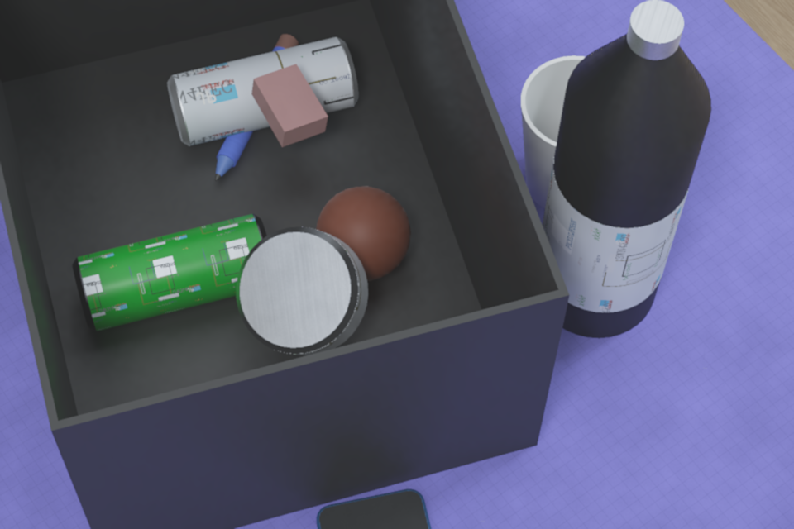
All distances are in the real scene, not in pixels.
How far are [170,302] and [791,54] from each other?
1397 mm

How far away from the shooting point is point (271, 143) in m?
1.300

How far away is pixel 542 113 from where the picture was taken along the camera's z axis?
1.254m

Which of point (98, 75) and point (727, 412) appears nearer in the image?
point (727, 412)

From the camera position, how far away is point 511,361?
3.455 ft

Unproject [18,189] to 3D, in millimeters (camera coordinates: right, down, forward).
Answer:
(-253, -50, 1166)

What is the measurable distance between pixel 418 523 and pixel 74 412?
0.239 meters

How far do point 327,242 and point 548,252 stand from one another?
19.8 centimetres

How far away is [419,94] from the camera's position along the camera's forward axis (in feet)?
4.133

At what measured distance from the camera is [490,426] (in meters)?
1.133

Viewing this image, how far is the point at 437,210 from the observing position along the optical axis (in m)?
1.274

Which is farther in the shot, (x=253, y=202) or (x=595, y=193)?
(x=253, y=202)

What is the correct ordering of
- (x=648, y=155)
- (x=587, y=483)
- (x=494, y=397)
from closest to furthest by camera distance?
(x=648, y=155) → (x=494, y=397) → (x=587, y=483)

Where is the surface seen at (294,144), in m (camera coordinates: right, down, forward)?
(-0.077, -0.090, 1.300)

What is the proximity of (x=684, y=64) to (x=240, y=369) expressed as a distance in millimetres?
390

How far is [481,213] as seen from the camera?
45.36 inches

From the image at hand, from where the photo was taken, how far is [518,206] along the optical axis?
1044 mm

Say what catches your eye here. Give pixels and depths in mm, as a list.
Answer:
- block (289, 105): 1232 mm
- ball (369, 227): 1192 mm
